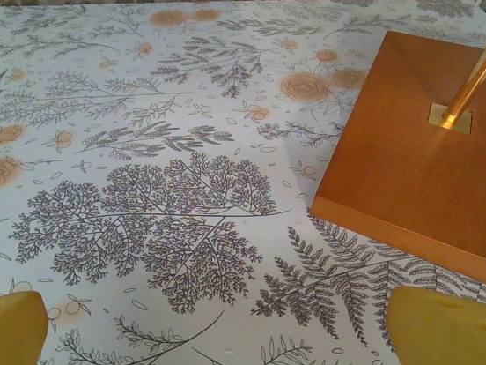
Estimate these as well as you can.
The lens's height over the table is seventeen centimetres.
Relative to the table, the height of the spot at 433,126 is two centimetres.
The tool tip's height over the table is eight centimetres.
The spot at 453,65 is two centimetres above the table.
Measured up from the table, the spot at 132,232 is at zero centimetres.
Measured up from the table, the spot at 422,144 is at two centimetres.
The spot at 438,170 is two centimetres above the table.
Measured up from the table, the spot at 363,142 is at two centimetres.
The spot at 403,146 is two centimetres above the table.
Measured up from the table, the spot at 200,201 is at zero centimetres.
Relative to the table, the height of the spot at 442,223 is two centimetres.
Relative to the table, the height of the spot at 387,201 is two centimetres.
